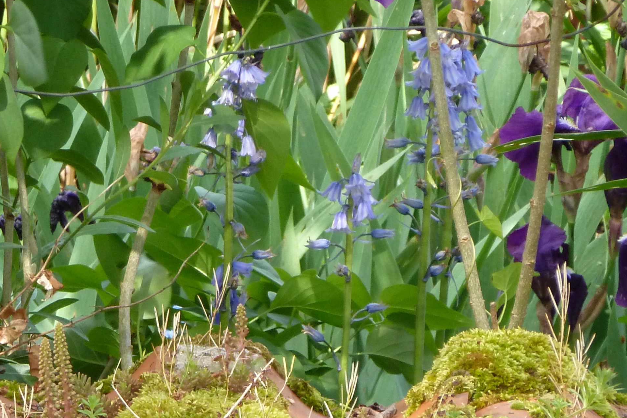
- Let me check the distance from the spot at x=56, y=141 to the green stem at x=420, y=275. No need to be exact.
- The distance separating the spot at x=56, y=141 and the green stem at x=420, y=275 is roughly 0.4 m.
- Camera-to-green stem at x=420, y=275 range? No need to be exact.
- The green stem at x=420, y=275 appears at a camera distance of 1.7 m.
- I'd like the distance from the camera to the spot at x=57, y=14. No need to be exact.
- The distance between the lens and the spot at x=57, y=14 is 1.6 m.
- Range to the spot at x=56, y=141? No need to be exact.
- From the lens, the spot at x=56, y=141 is about 1.7 m away.
